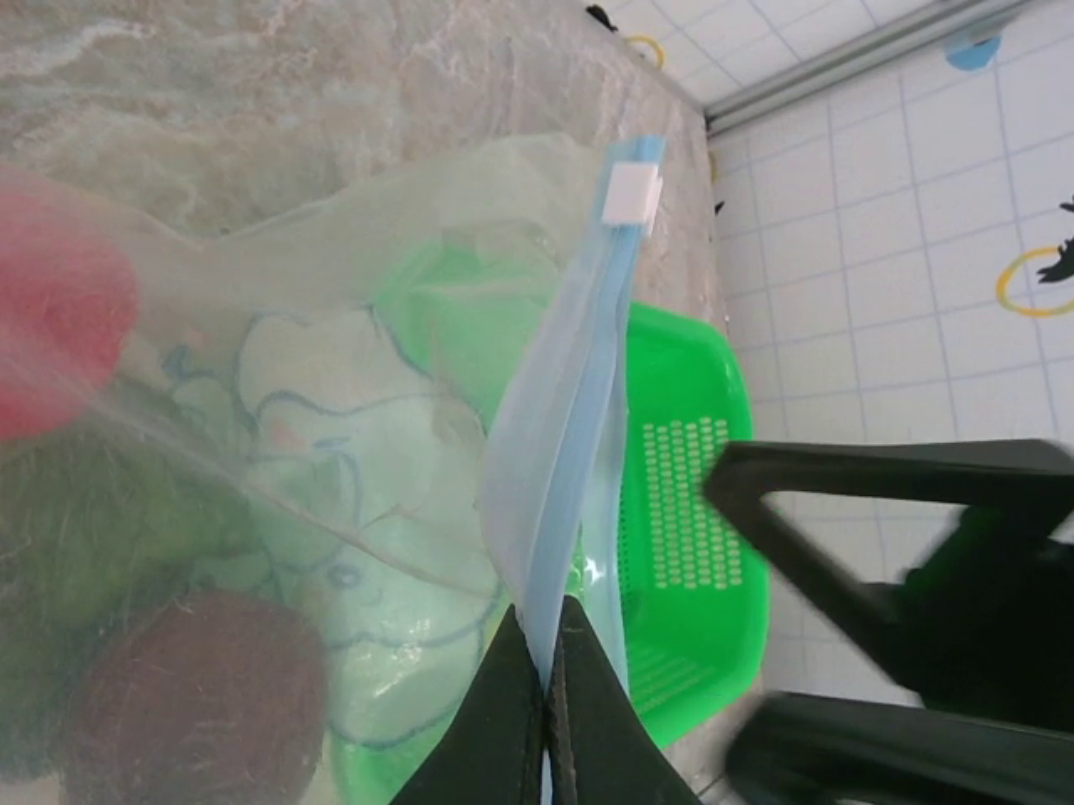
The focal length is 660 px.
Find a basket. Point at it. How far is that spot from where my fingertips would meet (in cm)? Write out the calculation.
Where the fingertips would meet: at (544, 632), depth ~ 9.6 cm
Basket: at (692, 579), depth ~ 52.0 cm
Forward = object depth - fingertip depth = 52.0 - 9.6 = 42.4 cm
Right of the fingertips ~ 12.3 cm
Down from the fingertips ~ 10.5 cm
Straight-line distance = sqrt(forward**2 + right**2 + down**2) = sqrt(42.4**2 + 12.3**2 + 10.5**2) = 45.4 cm
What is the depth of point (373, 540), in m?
0.36
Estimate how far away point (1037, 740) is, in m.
0.07
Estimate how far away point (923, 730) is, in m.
0.08
